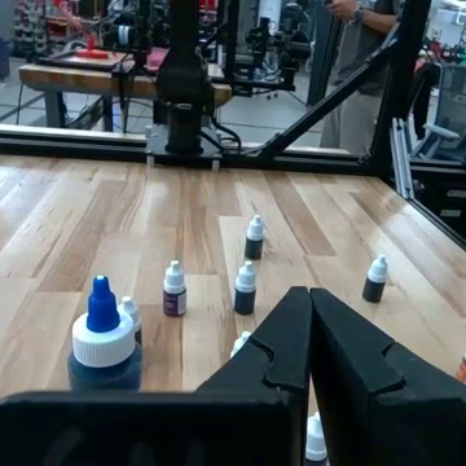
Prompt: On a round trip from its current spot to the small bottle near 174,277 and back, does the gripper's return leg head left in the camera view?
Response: no

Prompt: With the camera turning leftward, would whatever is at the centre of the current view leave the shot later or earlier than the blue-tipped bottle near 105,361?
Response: earlier

